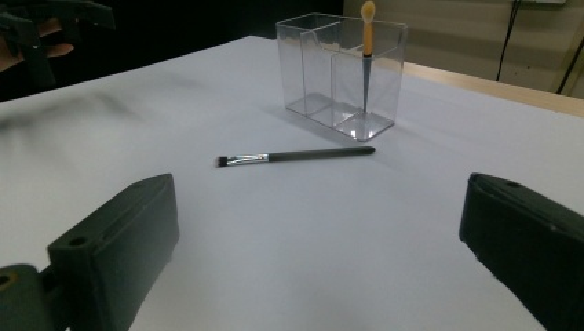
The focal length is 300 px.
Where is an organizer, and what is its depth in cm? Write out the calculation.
Pixel: (329, 95)
Edges: (281, 69), (400, 84)
Apparent size = √((400 - 281)² + (84 - 69)²) = 120 px
Real size ≈ 13.1 cm
Depth = focal length × real size / apparent size = 300 × 13.1 / 120 = 32.8 cm
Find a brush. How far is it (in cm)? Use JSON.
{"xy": [226, 162], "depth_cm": 28.9}
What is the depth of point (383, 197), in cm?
23.6
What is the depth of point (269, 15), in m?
1.14
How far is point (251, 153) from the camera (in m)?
0.30
